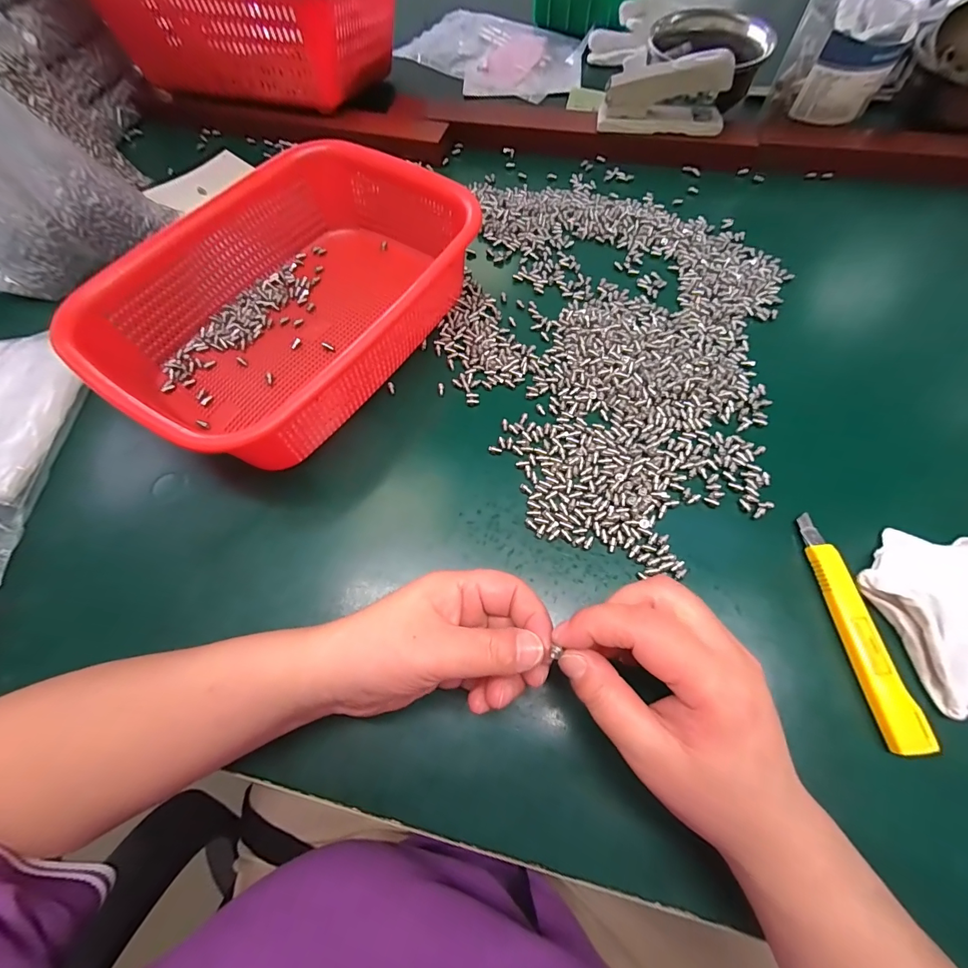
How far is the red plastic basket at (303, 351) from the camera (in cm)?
32.5
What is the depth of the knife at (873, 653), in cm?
24.7
